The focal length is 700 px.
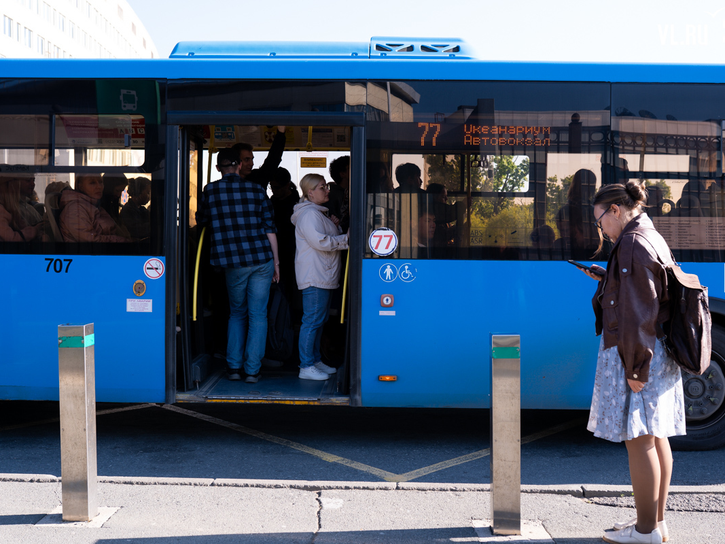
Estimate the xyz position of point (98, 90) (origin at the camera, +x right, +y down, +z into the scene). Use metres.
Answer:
(-2.02, -1.39, 5.35)

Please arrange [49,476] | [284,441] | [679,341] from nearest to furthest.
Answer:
[679,341] → [49,476] → [284,441]

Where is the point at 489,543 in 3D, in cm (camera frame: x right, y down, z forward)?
(67, 143, 367)

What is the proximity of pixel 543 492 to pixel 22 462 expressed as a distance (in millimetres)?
3638

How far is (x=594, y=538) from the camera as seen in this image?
12.4 feet

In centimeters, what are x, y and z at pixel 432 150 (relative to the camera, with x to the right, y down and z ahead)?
(52, -90, 519)

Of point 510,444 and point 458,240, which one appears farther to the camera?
point 458,240

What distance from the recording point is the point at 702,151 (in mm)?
5119

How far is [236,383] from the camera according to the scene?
5.86 m

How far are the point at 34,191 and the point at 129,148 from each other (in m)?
0.81

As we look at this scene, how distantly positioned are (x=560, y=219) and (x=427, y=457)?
2037mm

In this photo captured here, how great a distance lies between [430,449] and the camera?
544 cm

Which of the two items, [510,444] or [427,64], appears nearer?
[510,444]

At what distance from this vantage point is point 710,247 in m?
5.13

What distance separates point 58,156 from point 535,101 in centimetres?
364

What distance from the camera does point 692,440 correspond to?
5279 mm

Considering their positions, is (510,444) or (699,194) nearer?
(510,444)

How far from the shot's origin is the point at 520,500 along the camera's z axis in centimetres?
414

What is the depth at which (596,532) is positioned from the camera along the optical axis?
3.86 metres

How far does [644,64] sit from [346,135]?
2.73 meters

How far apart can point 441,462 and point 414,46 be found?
3.24 metres

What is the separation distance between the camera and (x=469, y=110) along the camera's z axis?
520 centimetres

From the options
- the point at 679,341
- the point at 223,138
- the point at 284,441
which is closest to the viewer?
the point at 679,341
